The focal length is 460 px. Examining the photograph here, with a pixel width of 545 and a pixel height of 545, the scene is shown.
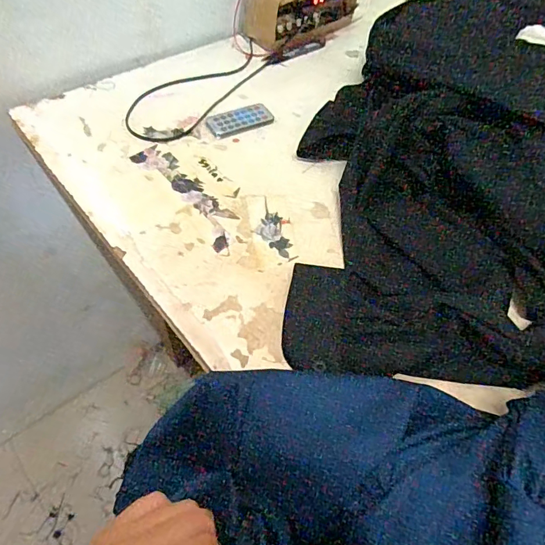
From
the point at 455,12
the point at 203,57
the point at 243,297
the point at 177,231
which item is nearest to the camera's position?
the point at 243,297

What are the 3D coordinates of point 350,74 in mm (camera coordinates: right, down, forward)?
(116, -295, 679)

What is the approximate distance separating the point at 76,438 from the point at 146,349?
25.7 cm

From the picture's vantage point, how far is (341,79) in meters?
0.67

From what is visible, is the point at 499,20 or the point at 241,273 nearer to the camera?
the point at 241,273

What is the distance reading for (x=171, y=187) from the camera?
52.7cm

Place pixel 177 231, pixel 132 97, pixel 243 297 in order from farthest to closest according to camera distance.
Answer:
1. pixel 132 97
2. pixel 177 231
3. pixel 243 297

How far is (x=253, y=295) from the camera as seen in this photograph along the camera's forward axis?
447mm

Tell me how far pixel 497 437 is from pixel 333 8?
2.197 ft

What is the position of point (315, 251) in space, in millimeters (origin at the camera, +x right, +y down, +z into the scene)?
(46, -22, 484)

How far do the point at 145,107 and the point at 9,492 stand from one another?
0.90m

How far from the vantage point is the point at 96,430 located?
3.637 ft

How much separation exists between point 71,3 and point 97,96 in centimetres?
11.0

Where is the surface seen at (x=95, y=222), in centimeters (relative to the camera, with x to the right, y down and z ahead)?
(-19.0, -5.4, 49.1)

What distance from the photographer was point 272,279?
46.1 centimetres

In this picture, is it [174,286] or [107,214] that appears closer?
[174,286]

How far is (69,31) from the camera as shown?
594mm

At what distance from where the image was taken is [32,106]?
0.59 meters

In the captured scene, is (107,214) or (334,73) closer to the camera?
(107,214)

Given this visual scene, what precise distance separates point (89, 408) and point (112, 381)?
0.260 feet

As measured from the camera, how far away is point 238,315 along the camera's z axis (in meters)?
0.43

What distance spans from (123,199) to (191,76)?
255 millimetres

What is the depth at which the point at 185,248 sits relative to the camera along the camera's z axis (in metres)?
0.48
